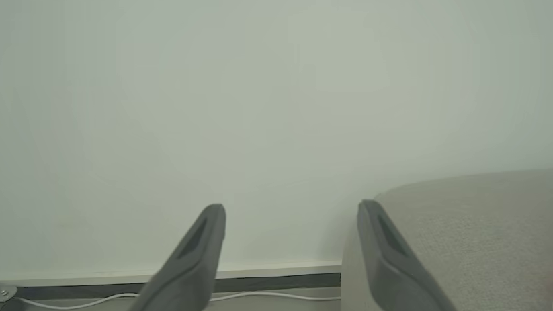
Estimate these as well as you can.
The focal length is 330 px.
How far into the scene is the cushion at (485, 263), counting from the camera?
A) 7.4 inches
B) 3.3 inches
C) 11.2 inches
D) 4.9 inches
C

How far does the spot at (381, 260) lie from the point of view of this shot?
A) 3.2 inches
B) 0.8 inches
C) 1.6 inches
D) 6.3 inches
A

The spot at (193, 7) is less than 27 inches from camera, true?
A) No
B) Yes
B

What depth would a depth sensor at the camera report for the spot at (263, 264)?
A) 47.0 inches
B) 127.9 inches
C) 77.5 inches
D) 28.5 inches
D

The spot at (141, 97) is how far from the camera?
A) 22.1 inches
B) 76.4 inches
C) 33.4 inches
D) 50.5 inches
A

